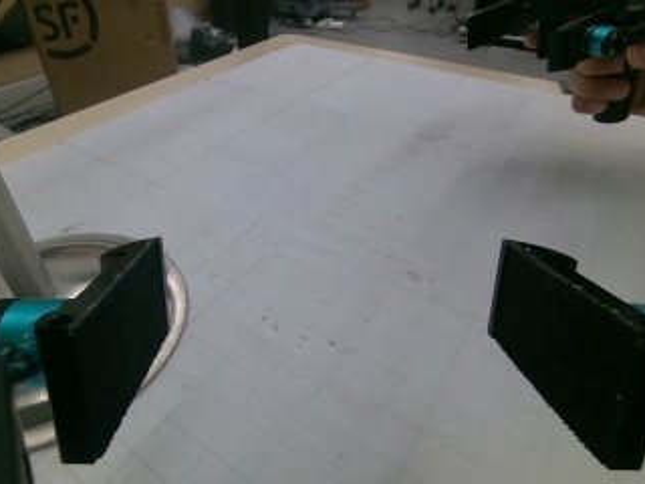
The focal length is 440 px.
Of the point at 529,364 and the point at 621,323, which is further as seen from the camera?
the point at 529,364

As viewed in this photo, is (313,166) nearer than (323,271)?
No

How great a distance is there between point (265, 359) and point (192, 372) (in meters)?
0.037

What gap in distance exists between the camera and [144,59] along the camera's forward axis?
70.81 inches

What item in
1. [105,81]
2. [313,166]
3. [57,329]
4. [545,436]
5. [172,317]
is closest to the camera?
[57,329]

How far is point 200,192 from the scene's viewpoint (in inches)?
13.22

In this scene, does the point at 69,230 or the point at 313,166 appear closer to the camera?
the point at 69,230

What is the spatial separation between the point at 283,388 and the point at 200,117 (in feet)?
1.062

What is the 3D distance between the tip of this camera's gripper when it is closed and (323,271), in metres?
0.161

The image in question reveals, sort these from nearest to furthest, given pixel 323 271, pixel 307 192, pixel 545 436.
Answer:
pixel 545 436 < pixel 323 271 < pixel 307 192

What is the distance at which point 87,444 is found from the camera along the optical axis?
0.213ft

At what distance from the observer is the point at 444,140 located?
0.422 meters

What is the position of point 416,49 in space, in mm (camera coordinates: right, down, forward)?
(612, -1276, 2949)

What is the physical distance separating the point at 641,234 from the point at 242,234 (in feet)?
0.907

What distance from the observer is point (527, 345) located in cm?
9.2

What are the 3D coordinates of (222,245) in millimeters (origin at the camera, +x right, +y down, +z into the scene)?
(-67, 2, 289)

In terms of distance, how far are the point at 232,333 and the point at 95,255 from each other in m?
0.110

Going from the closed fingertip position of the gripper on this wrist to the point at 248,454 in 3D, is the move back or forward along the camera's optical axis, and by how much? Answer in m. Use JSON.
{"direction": "forward", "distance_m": 0.070}

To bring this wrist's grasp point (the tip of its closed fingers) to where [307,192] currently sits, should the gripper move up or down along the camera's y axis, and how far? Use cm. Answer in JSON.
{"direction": "up", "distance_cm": 4.6}

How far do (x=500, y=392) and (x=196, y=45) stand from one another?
264.1cm

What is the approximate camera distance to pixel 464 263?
0.942 ft

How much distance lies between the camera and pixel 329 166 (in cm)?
37.5

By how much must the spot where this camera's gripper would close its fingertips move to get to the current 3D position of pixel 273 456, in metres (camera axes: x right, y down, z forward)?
(-0.021, 0.084, 0.070)

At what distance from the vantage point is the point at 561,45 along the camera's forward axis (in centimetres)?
26.4

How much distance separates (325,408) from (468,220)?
0.184 metres

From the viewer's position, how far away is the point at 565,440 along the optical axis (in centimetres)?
19.9

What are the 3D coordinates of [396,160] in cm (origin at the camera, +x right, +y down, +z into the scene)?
(6.3, -7.1, 38.8)
